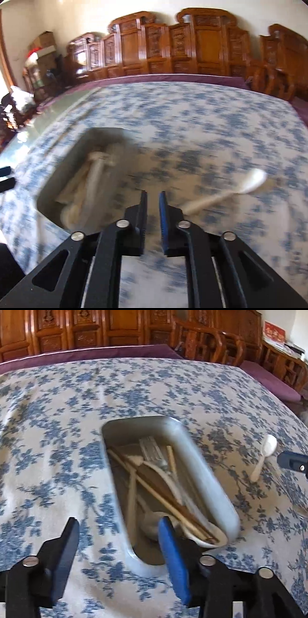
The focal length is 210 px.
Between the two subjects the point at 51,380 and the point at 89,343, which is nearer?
the point at 51,380

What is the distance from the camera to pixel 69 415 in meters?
0.365

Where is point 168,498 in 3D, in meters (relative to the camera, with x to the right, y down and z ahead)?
(0.019, 0.042, 0.248)

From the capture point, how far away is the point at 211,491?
251 mm

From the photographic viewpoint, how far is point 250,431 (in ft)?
1.416

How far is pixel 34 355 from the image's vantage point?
986mm

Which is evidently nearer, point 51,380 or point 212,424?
point 212,424

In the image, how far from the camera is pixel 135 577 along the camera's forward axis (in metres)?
0.197

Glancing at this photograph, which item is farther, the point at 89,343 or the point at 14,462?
the point at 89,343

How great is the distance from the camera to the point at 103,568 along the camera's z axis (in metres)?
0.196

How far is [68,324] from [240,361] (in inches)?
39.26

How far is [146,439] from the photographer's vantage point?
12.71 inches

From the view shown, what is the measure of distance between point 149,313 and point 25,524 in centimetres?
136.6

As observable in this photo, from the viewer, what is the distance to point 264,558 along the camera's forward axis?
0.757 ft

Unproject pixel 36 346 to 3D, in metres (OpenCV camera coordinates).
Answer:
(-0.691, -0.746, 0.961)

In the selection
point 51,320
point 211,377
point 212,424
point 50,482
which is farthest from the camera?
point 51,320

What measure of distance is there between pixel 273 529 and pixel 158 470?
0.660ft

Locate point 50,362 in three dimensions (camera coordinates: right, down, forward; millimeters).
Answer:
(-514, -543, 875)

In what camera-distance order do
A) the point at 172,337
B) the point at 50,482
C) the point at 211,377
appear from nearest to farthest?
the point at 50,482
the point at 211,377
the point at 172,337

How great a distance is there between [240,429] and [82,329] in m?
1.128

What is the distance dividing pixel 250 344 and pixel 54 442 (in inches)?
67.84

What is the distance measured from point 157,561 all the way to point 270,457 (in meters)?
0.318

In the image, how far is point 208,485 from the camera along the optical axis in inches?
10.03
